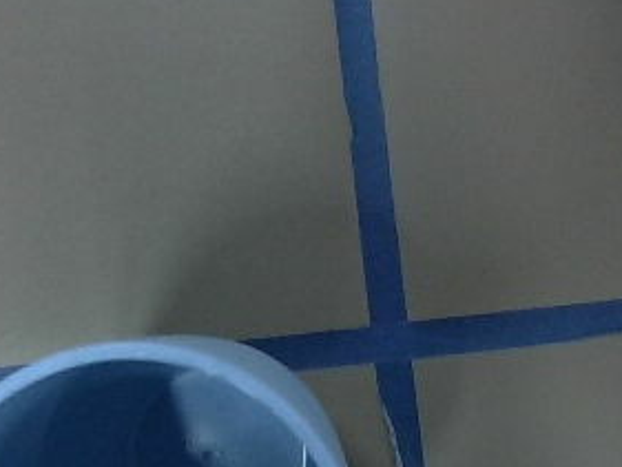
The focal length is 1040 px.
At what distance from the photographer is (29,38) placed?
0.934 feet

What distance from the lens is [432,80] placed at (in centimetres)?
27.9

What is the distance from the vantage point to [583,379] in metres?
0.279

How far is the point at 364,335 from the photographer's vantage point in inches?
11.10

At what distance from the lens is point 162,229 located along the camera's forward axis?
0.284 metres

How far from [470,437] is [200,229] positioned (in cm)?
9.3

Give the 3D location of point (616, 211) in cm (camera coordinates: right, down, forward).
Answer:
(8.3, -0.6, 27.8)

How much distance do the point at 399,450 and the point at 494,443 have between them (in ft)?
0.086

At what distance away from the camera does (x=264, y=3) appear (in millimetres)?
281

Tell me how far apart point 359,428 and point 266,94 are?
95 mm

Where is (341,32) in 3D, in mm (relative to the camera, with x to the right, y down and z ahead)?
(8, -54, 281)

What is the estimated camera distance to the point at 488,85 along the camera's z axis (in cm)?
27.9

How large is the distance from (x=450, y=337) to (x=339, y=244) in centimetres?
3.9

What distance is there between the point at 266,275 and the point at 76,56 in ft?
0.258

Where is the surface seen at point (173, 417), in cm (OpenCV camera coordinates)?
(-3.8, 5.1, 28.5)

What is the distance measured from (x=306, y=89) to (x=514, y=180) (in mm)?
61

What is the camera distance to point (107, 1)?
283 millimetres

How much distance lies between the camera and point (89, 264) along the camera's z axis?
0.286 m
